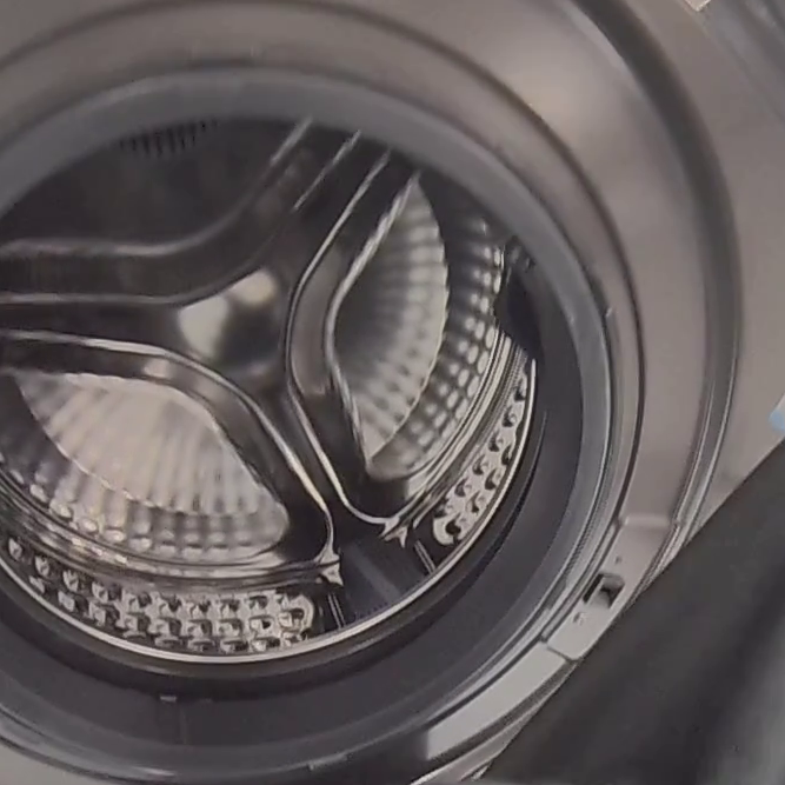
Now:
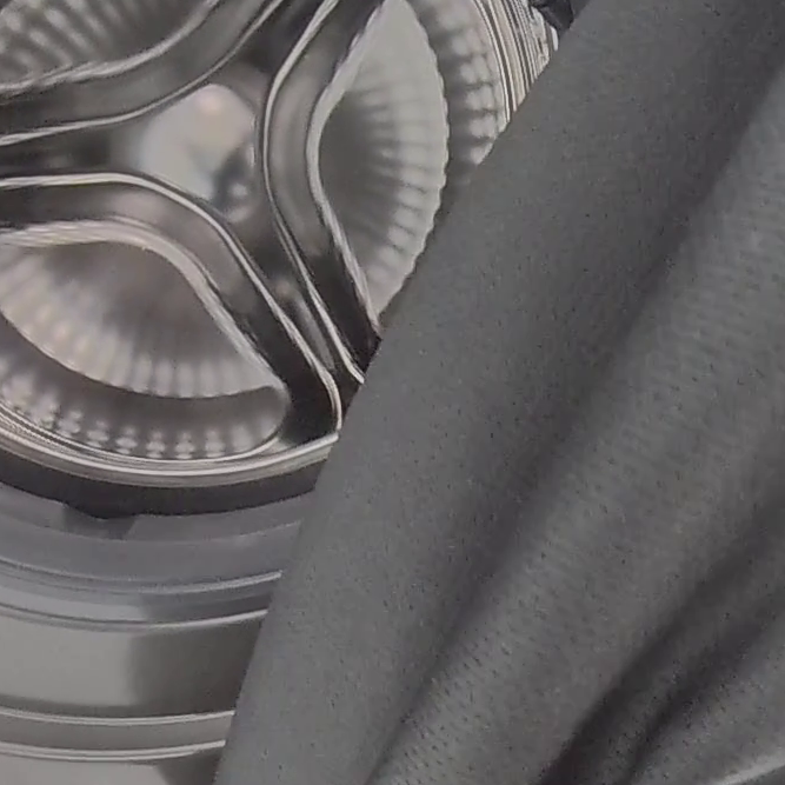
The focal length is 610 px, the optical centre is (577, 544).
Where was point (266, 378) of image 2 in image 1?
[271, 504]
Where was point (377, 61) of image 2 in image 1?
[388, 240]
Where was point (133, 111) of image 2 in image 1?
[167, 295]
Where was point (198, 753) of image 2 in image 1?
out of view
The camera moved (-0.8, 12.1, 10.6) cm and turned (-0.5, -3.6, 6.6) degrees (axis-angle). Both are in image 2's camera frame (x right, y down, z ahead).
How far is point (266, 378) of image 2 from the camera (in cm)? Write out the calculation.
Match in image 1: (271, 504)
Lens distortion: too large to triangulate
Depth by eye ≈ 43.6 cm
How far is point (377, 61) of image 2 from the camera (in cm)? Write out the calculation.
Match in image 1: (388, 240)
Lens distortion: too large to triangulate
Depth by eye ≈ 36.5 cm
